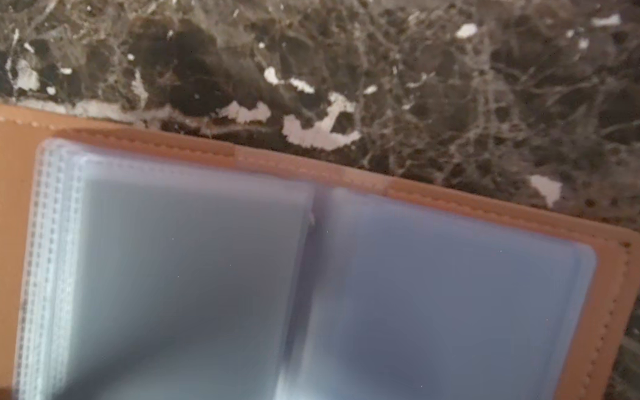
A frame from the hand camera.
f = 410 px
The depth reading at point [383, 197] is eleven centimetres.
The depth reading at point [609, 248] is eleven centimetres.
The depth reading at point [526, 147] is eleven centimetres.
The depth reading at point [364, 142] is eleven centimetres.
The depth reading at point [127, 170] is eight centimetres.
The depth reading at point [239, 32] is eleven centimetres.
